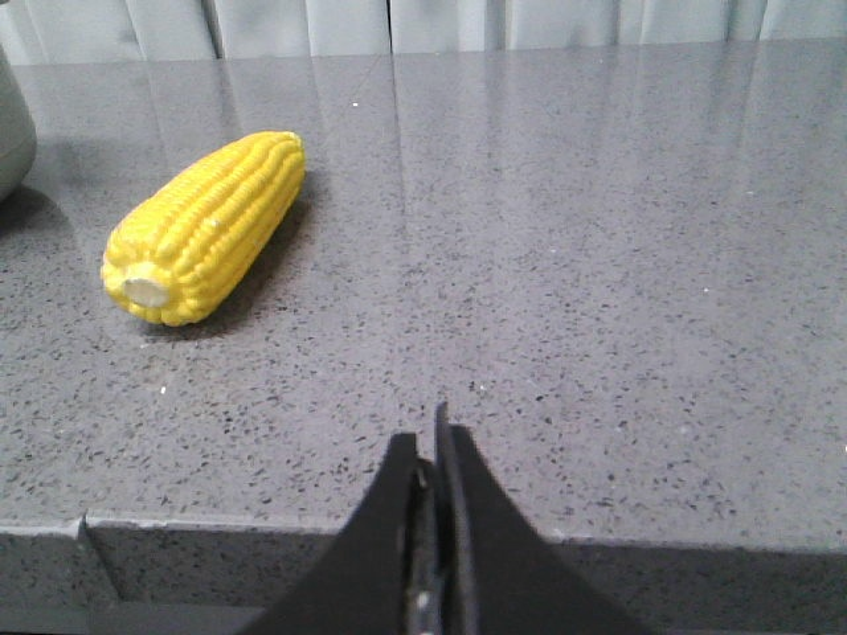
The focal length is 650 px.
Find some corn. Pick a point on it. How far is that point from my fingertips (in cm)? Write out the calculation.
Where the fingertips would meet: at (436, 481), depth ≈ 11.7 cm
Corn: at (183, 248), depth ≈ 25.1 cm
Forward = object depth − fingertip depth = 25.1 − 11.7 = 13.4 cm
Right of the fingertips ≈ -9.4 cm
Down from the fingertips ≈ -5.3 cm
Straight-line distance = √(forward² + right² + down²) = √(13.4² + (-9.4)² + (-5.3)²) = 17.2 cm
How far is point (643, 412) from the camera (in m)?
0.217
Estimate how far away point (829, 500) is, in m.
0.184
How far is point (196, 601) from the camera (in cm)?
20.1
